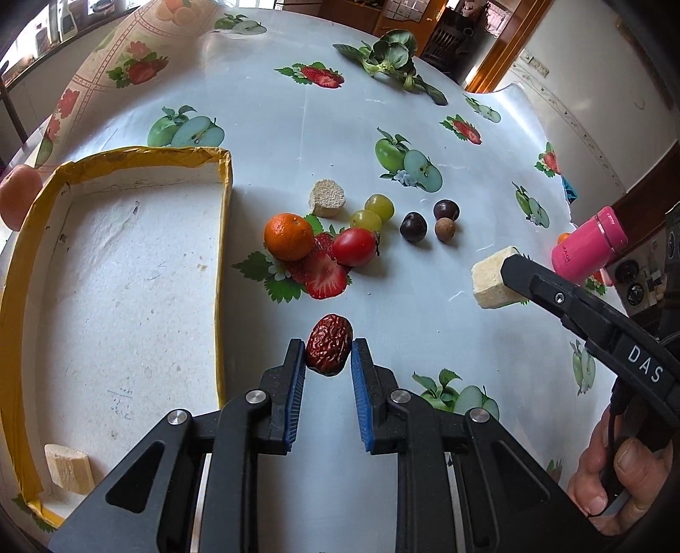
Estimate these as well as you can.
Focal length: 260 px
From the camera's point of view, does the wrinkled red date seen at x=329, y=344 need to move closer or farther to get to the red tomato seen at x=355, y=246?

farther

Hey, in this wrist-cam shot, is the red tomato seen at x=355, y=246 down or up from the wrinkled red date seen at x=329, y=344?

up

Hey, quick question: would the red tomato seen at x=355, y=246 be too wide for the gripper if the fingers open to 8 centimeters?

no

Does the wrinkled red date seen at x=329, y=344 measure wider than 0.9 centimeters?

yes

